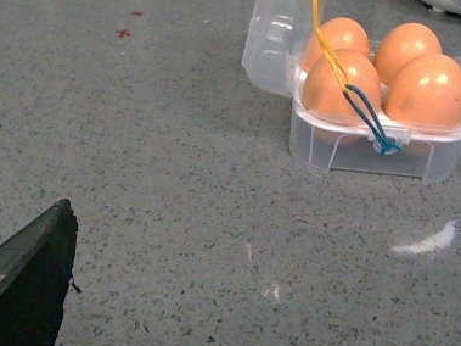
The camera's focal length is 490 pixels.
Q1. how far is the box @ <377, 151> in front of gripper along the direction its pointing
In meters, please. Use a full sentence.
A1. The forward distance from the fingertips along the gripper's axis to the box @ <377, 151> is 0.135 meters.

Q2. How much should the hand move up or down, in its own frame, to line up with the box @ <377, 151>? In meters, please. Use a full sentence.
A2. In the gripper frame, the vertical correction needed to align with the box @ <377, 151> is 0.075 meters down.

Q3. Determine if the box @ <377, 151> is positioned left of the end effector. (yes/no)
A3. no

